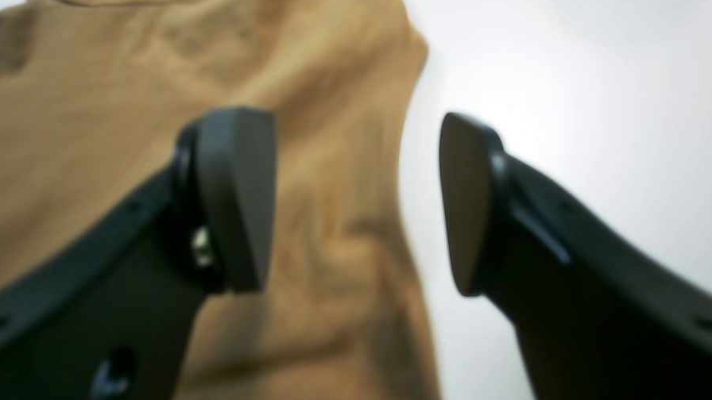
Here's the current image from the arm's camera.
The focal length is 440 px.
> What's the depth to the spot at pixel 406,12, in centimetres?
about 21.7 cm
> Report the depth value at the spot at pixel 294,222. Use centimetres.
about 19.4 cm
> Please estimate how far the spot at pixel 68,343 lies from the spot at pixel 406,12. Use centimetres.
about 20.6 cm
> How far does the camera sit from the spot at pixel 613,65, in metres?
about 0.197 m
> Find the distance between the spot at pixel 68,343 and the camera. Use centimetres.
about 5.9 cm
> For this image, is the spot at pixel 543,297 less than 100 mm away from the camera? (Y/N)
Y
